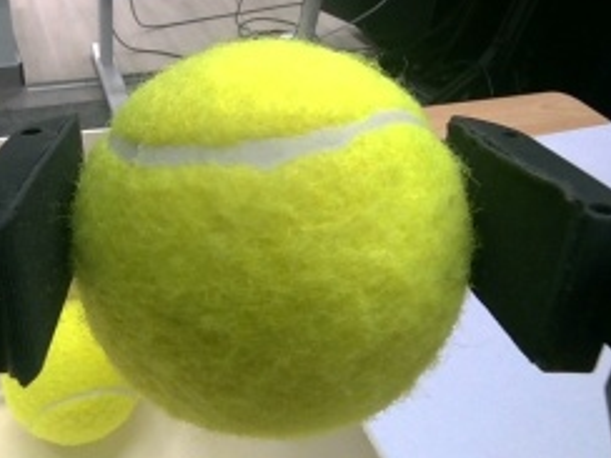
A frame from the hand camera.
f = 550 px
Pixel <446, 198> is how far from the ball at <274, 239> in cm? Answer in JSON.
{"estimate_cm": 2.5}

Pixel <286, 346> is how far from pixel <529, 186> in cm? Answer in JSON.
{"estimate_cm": 4.6}

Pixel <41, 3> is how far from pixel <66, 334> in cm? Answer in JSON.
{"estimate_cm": 229.3}

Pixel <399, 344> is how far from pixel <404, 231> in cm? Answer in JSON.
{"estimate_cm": 1.4}

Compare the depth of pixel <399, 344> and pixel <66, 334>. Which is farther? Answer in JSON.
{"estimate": "pixel <66, 334>"}

